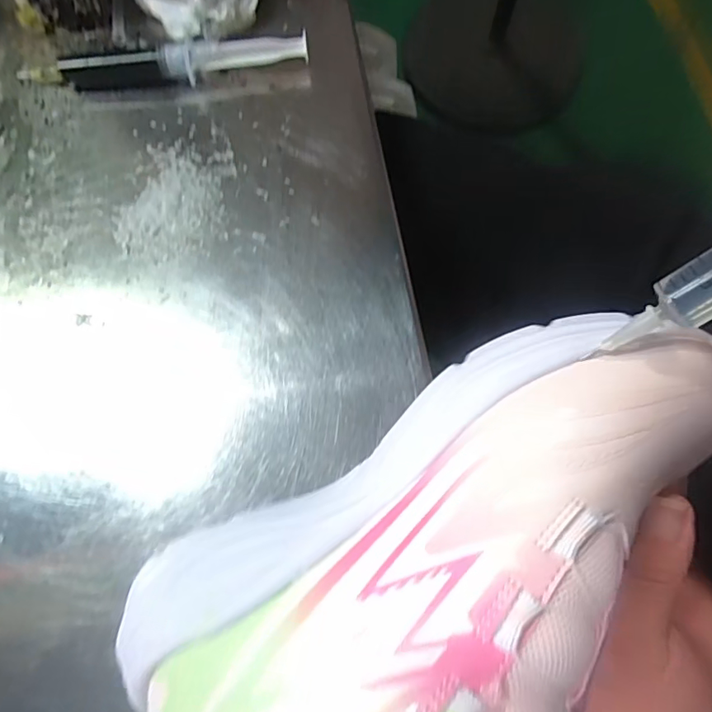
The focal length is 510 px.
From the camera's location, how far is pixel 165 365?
26.8 centimetres

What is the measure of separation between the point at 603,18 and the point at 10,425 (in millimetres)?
1625

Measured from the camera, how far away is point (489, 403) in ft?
0.558

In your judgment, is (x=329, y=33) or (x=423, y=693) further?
(x=329, y=33)

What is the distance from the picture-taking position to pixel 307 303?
27.7 cm

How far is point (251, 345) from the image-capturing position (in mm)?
269

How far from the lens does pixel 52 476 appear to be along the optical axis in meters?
0.250

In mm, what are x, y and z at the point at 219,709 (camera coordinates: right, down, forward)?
(-39, 101, 145)

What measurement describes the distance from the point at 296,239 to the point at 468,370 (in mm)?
146

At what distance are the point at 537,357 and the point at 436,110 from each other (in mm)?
1053

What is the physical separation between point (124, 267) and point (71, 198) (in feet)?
0.181

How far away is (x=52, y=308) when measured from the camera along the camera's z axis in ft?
0.894

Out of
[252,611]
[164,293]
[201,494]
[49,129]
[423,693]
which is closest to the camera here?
[423,693]

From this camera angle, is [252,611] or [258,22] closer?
[252,611]

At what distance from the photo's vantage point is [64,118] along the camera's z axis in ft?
0.997

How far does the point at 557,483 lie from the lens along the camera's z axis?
14.6 centimetres

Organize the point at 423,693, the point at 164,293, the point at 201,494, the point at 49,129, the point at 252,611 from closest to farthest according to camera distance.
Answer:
the point at 423,693 → the point at 252,611 → the point at 201,494 → the point at 164,293 → the point at 49,129

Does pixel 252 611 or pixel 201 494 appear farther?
pixel 201 494

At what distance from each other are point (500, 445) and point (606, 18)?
1.598 metres

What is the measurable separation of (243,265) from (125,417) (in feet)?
0.328

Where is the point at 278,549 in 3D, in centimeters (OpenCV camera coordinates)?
(-2.6, 6.5, 17.1)

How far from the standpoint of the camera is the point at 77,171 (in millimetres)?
294

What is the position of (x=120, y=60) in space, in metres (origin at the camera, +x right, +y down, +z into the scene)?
(-0.136, -0.171, 0.298)
